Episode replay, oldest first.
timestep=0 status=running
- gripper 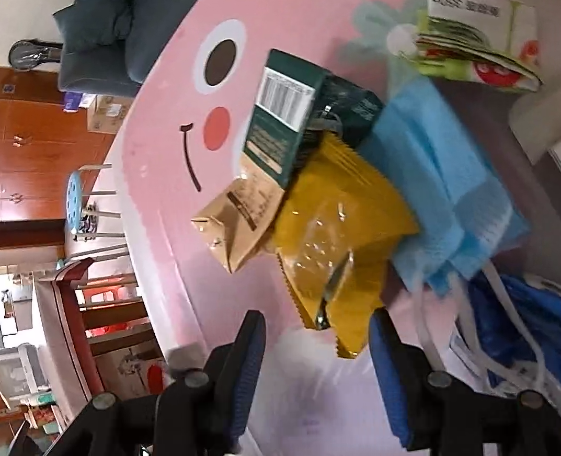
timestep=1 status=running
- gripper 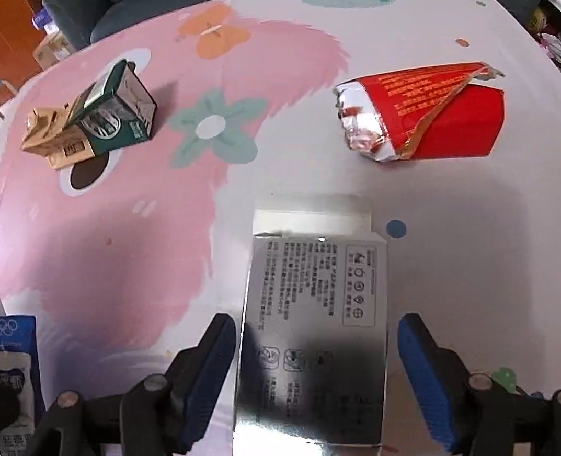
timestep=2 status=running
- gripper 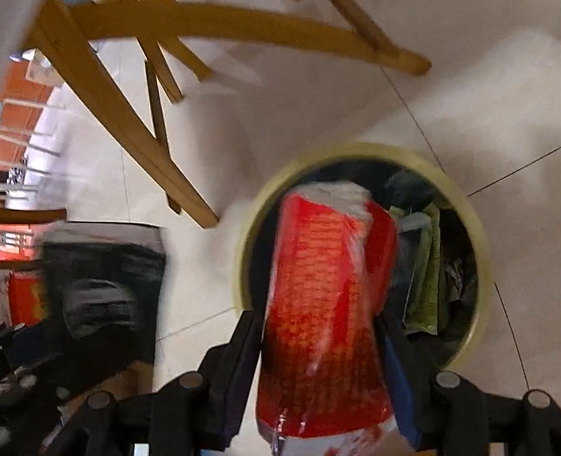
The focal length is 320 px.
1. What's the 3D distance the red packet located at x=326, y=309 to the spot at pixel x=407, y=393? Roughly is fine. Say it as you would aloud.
Three centimetres
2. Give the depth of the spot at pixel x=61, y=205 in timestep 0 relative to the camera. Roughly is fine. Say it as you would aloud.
Two hundred thirty-four centimetres
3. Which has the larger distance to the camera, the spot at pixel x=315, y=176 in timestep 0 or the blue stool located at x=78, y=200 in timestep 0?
The blue stool located at x=78, y=200 in timestep 0
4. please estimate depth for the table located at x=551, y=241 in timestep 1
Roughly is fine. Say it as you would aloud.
Fourteen centimetres
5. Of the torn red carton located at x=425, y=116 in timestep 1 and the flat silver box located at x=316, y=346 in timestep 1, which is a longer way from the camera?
The torn red carton
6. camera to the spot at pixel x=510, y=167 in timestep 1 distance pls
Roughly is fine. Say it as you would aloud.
Sixteen centimetres
